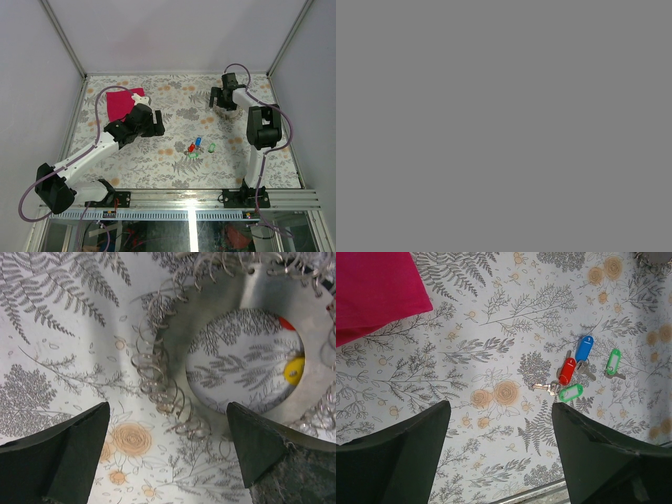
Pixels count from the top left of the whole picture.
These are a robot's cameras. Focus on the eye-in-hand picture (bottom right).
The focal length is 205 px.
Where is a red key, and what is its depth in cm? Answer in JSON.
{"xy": [566, 371], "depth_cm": 34.5}
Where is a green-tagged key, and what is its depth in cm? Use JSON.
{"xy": [570, 392], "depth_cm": 35.5}
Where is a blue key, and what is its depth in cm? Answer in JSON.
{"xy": [583, 348], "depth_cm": 34.7}
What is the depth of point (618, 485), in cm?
6.6
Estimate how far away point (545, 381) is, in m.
0.341
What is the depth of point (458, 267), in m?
0.278
